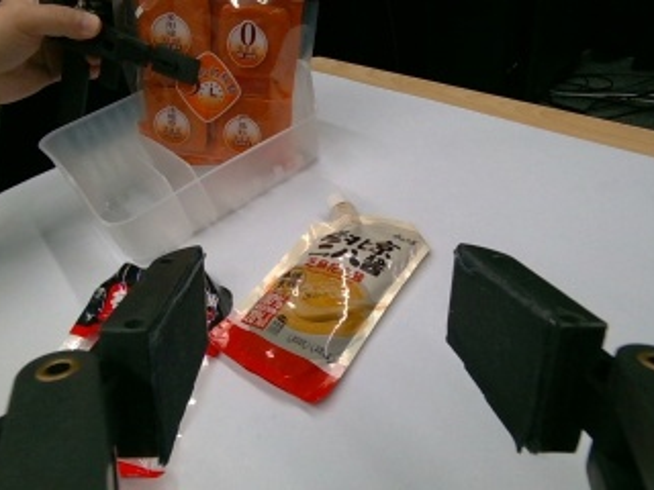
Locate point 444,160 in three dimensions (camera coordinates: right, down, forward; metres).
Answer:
(0.106, -0.078, 0.415)

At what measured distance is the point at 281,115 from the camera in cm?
42.3

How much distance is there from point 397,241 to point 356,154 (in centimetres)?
15.6

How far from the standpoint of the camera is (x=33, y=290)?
37.0 cm

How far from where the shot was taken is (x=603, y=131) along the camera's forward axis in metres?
0.428

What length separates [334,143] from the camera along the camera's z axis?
47.3 cm

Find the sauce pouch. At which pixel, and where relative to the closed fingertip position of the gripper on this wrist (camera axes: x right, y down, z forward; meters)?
(330,297), offset (0.002, 0.027, 0.177)

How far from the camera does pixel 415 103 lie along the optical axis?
0.511 meters

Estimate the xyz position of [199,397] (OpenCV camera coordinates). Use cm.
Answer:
(-7.9, 9.3, 26.7)

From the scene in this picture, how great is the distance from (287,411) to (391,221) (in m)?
0.169

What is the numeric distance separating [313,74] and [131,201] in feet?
1.078

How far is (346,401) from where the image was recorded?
25.1 centimetres

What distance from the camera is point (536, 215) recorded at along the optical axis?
34.2 cm

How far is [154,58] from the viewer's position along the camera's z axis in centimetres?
37.5

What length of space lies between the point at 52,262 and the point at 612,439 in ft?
1.461

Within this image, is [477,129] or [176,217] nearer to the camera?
[176,217]

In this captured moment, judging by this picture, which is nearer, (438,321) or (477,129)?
(438,321)
